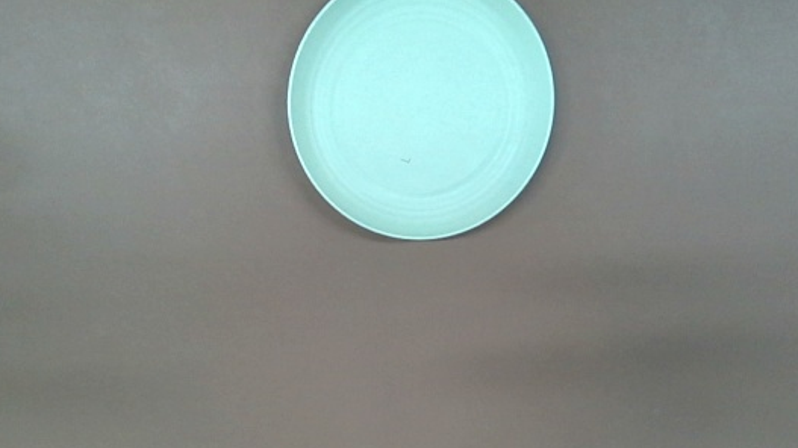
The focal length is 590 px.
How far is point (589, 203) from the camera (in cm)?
53.8
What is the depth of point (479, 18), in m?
0.496
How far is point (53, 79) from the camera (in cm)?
52.2
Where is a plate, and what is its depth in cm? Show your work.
Pixel: (423, 94)
Edges: (288, 100), (553, 100)
Size in the image = 553 − 288 = 265 px
Real size ≈ 22.9 cm
Depth = focal length × real size / size in the image = 590 × 22.9 / 265 = 51.0 cm
